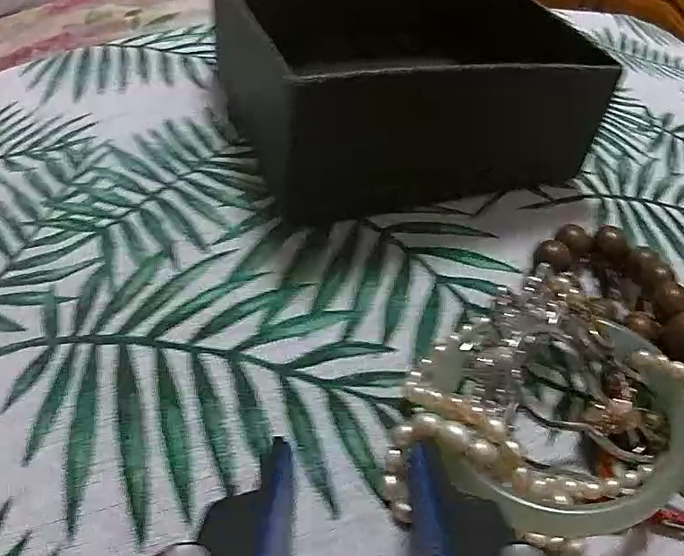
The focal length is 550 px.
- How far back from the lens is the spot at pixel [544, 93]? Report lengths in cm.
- around 16.9 centimeters
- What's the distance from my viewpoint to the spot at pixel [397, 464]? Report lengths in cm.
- around 12.8 centimeters
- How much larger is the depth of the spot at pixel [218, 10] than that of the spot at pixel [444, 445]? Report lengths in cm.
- around 9.4 centimeters
